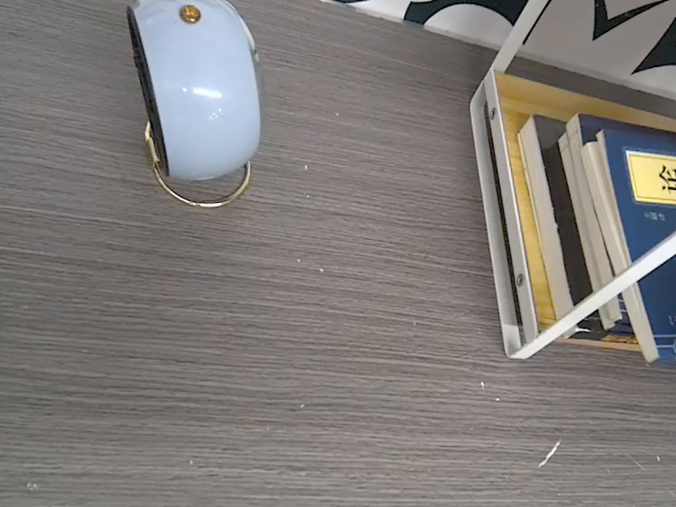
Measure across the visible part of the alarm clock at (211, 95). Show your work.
Physical span ~ 5.5 cm
Edges: (145, 105), (259, 88)
Span in pixels = sqrt((259 - 145)**2 + (105 - 88)**2) = 115 px
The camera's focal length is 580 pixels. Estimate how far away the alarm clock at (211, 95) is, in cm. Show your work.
Depth = focal length * physical span / span in pixels = 580 * 5.5 / 115 = 27.7 cm
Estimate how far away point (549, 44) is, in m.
0.54
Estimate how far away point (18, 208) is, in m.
0.32
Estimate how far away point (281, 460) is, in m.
0.30
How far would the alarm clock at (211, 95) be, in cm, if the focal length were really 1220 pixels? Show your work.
Depth = focal length * physical span / span in pixels = 1220 * 5.5 / 115 = 58.3 cm
